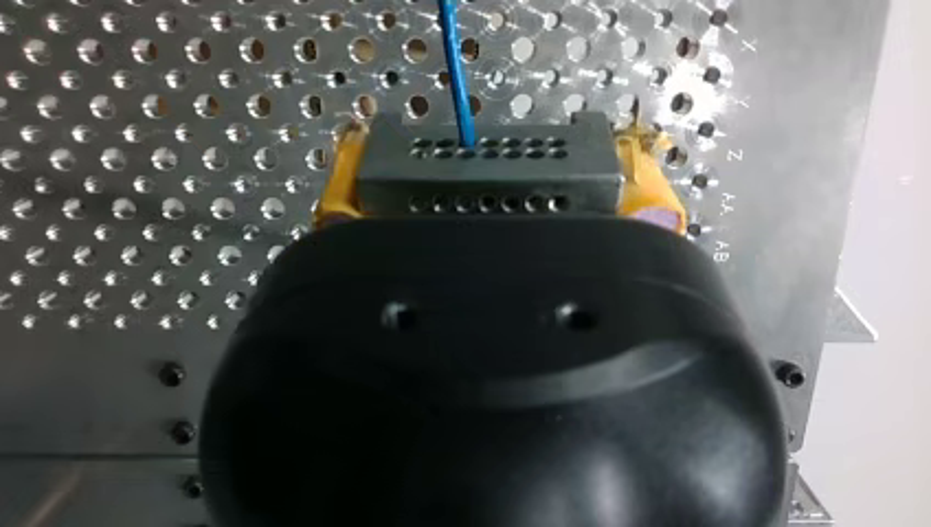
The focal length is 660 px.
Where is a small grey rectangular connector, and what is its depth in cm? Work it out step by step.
Pixel: (539, 167)
Endpoints: (361, 163), (618, 163)
Size in the image = 618 - 361 = 257 px
True size ≈ 4.7 cm
Distance from the camera = focal length × true size / size in the image = 660 × 4.7 / 257 = 12.1 cm
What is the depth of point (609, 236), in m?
0.089
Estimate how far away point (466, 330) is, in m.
0.075
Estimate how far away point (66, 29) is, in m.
0.243
